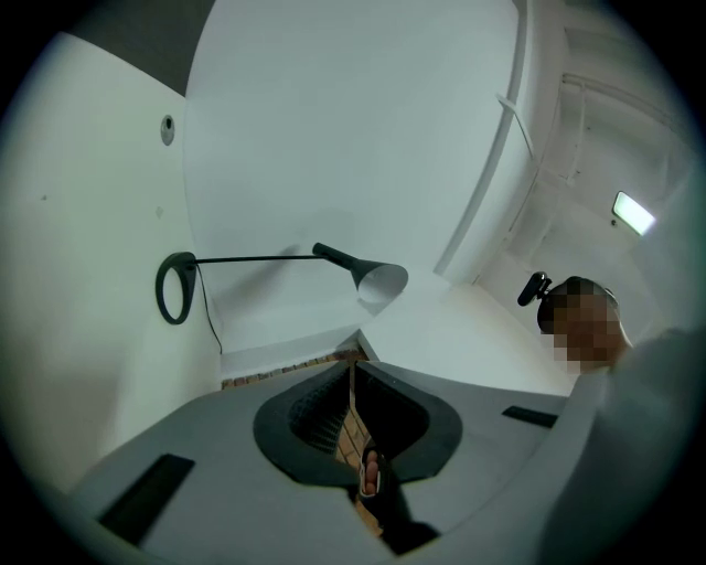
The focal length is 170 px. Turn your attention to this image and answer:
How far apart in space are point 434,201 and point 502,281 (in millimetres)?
1331

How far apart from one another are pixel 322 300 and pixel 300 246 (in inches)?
12.03

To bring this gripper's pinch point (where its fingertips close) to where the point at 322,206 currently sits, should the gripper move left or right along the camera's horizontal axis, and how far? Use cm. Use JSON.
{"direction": "left", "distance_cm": 9.9}

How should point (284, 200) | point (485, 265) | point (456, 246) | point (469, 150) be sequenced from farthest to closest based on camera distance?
point (485, 265) → point (456, 246) → point (469, 150) → point (284, 200)

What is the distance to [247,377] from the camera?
1.927 ft

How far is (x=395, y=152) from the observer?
471 millimetres

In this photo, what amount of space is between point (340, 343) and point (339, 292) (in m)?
0.260

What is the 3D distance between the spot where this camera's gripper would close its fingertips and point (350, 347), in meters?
0.793

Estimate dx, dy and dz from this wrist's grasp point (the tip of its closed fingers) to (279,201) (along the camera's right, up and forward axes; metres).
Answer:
(-0.213, 0.280, 0.318)

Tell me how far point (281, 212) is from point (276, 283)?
0.266 m

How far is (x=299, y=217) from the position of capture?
1.596 ft

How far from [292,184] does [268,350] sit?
1.940 ft

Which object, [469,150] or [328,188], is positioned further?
[469,150]

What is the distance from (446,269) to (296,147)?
1.077 meters

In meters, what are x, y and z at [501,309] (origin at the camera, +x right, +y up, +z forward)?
(1.436, -0.277, 1.261)

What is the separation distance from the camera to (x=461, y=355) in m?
0.772

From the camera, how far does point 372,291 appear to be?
43.7 cm

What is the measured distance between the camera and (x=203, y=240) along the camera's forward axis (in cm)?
38.5

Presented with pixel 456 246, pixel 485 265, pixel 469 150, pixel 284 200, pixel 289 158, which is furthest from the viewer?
pixel 485 265

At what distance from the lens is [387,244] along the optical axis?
2.402 feet

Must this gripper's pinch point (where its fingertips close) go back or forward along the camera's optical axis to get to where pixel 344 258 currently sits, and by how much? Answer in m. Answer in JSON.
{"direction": "forward", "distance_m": 0.349}

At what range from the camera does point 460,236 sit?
0.906 m

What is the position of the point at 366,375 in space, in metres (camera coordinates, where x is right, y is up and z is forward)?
(0.009, -0.055, 0.088)

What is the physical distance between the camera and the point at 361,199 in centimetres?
53.8

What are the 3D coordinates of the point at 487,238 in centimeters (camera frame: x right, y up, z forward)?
(107.4, 33.1, 108.1)

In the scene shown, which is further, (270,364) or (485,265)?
(485,265)

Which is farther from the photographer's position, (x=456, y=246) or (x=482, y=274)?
(x=482, y=274)
